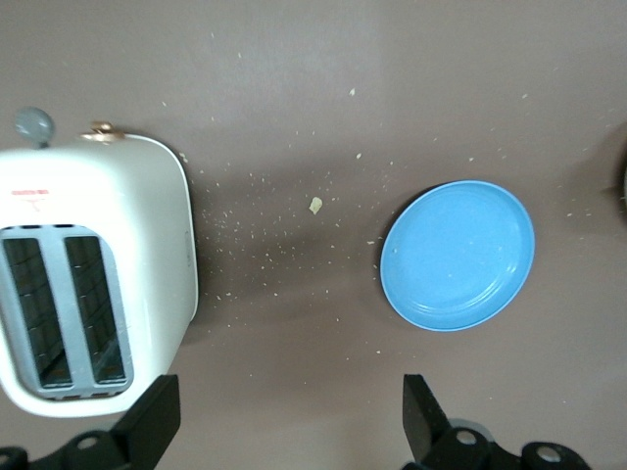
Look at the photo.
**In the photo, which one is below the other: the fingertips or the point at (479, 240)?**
The fingertips

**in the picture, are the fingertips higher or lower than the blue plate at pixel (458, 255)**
Lower

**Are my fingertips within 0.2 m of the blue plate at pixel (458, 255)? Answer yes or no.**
No

